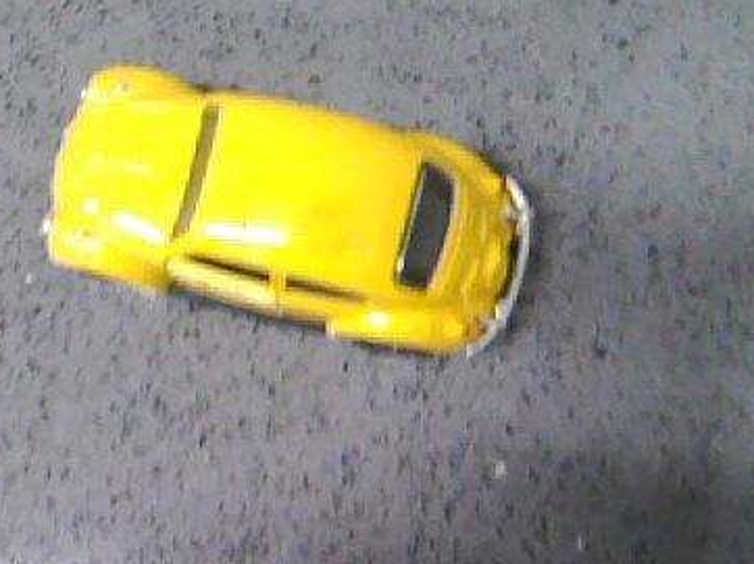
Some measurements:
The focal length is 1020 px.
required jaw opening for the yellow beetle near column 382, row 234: 0.044 m
